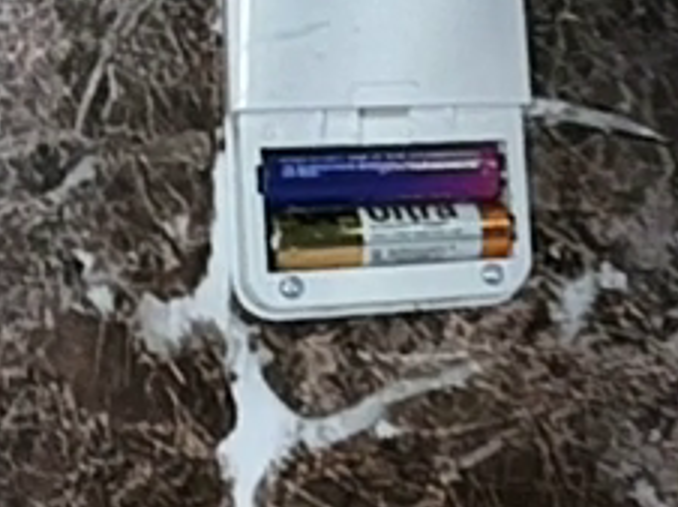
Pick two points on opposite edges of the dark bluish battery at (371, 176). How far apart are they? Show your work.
Real size ≈ 4.3 cm
Endpoints: (262, 181), (502, 172)
Apparent size = √((502 − 262)² + (181 − 172)²) = 240 px
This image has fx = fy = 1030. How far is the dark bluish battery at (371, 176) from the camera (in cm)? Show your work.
Depth = focal length × real size / apparent size = 1030 × 4.3 / 240 = 18.5 cm
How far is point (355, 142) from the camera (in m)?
0.180
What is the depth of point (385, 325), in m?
0.192
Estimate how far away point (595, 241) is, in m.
0.204
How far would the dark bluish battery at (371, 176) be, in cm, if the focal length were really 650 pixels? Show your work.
Depth = focal length × real size / apparent size = 650 × 4.3 / 240 = 11.6 cm
